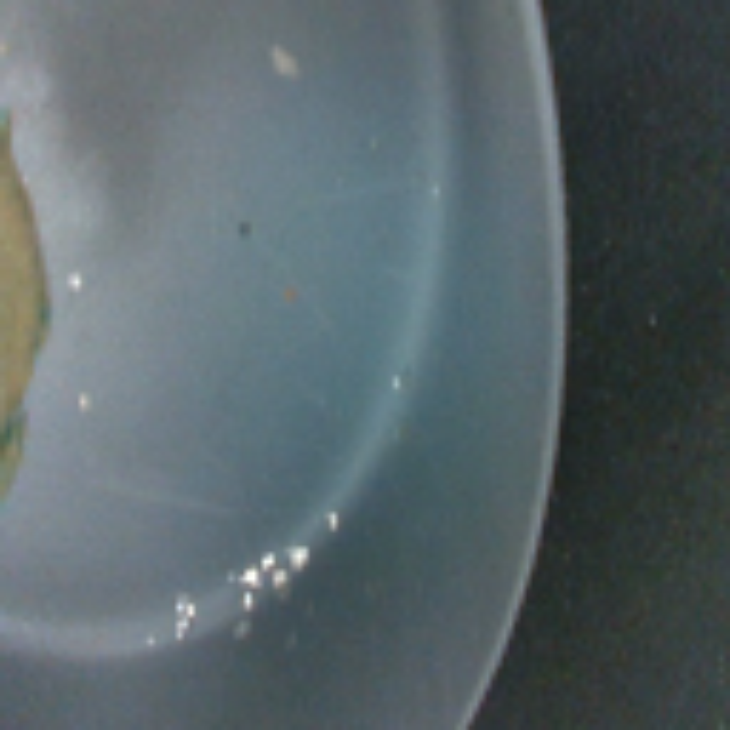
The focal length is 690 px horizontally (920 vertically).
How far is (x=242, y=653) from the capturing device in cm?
10.9

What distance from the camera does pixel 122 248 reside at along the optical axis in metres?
0.091

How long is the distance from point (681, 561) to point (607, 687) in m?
0.022

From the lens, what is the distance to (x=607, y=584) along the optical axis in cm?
11.1

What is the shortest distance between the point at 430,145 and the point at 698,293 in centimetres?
4.0

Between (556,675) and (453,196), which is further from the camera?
(556,675)

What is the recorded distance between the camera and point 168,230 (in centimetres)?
9.1

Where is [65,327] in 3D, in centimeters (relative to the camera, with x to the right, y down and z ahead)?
(-4.1, -0.4, 9.5)

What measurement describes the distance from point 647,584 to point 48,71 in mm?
101

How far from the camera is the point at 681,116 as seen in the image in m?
0.087

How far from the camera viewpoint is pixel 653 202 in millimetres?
90

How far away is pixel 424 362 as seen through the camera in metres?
0.094

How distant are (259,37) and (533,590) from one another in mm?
76

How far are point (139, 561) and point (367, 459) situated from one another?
0.038m

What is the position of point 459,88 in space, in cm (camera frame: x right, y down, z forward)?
(1.1, -2.4, 7.7)

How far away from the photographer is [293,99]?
84mm

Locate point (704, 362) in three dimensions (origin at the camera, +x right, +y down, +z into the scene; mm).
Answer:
(47, -1, 97)

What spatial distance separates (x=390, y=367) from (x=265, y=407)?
0.061 feet

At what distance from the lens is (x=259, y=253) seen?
0.300 feet
